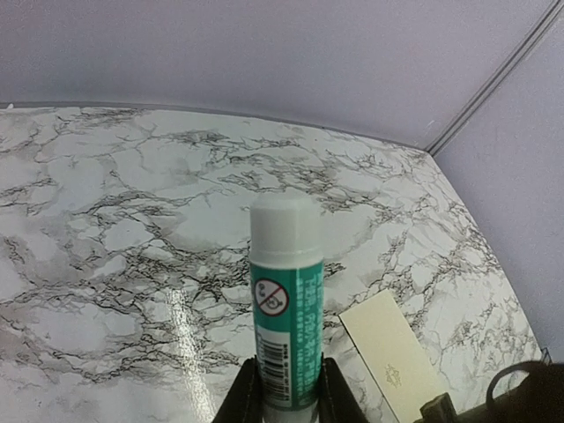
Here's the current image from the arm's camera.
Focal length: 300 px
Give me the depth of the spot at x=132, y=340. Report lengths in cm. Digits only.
24.4

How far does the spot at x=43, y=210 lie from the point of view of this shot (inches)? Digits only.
10.5

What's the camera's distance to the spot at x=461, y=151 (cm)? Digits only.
82.1

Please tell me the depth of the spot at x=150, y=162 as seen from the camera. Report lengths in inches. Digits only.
14.9

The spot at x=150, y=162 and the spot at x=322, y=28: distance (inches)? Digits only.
14.3

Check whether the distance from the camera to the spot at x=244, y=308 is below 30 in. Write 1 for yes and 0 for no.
1

